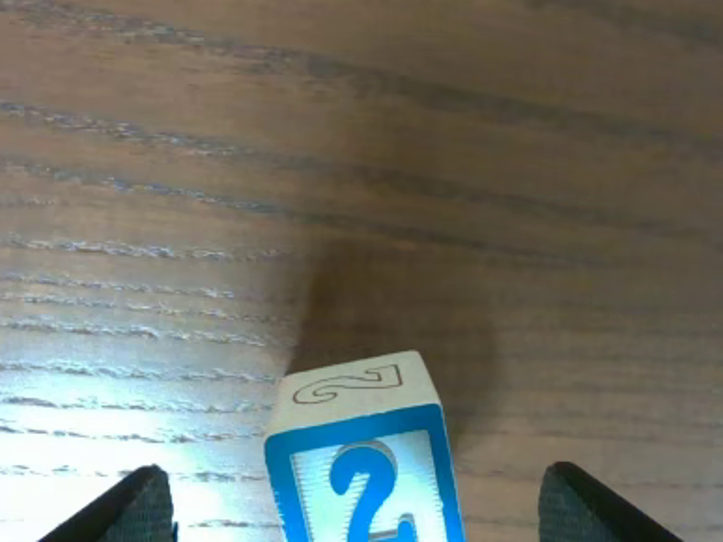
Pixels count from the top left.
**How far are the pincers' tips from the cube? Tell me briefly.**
Something like 0.8 cm.

